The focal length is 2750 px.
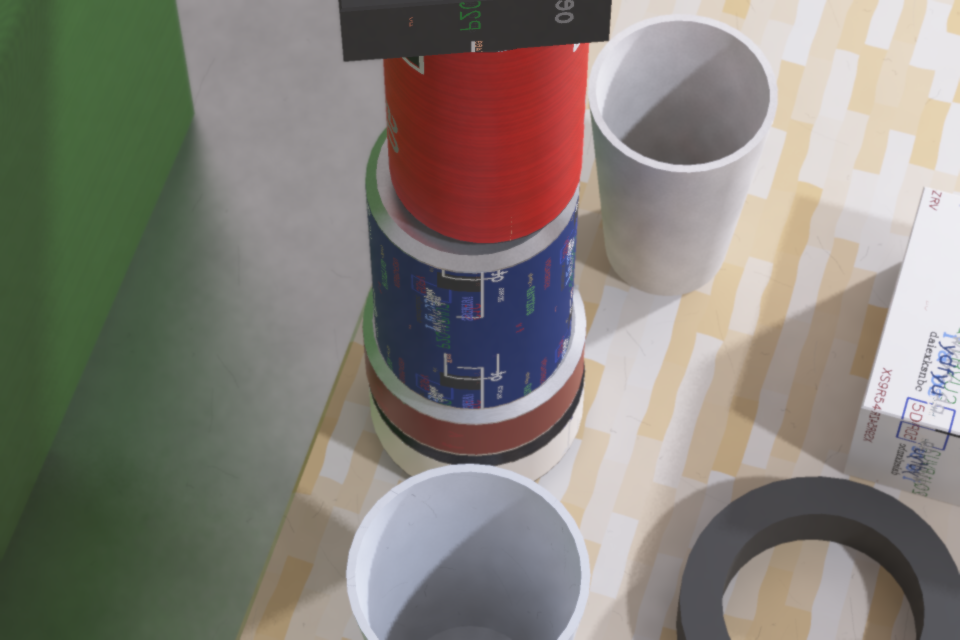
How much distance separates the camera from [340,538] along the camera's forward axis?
1.075m

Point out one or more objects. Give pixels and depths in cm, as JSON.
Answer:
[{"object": "cup", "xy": [677, 118], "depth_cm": 110.7}]

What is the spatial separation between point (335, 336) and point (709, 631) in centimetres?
95.0

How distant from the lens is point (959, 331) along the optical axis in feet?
3.456

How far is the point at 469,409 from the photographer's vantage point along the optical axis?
101.9 centimetres

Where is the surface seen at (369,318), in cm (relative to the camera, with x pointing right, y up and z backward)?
(-4.2, 0.1, -104.4)

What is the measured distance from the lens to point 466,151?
87.7 centimetres

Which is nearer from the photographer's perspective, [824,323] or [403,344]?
[403,344]

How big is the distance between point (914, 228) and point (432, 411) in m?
0.206

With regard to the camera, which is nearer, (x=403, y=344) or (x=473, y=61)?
(x=473, y=61)

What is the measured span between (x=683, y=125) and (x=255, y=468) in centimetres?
84.9

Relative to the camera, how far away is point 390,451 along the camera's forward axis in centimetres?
108.2

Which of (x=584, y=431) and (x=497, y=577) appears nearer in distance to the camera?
(x=497, y=577)

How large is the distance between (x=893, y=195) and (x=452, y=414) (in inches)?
9.41

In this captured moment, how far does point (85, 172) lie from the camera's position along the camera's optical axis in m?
1.824

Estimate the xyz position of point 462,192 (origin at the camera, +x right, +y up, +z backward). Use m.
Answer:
(-0.006, 0.042, -0.899)

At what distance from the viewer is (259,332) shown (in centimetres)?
195.7

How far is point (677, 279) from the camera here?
3.653 feet
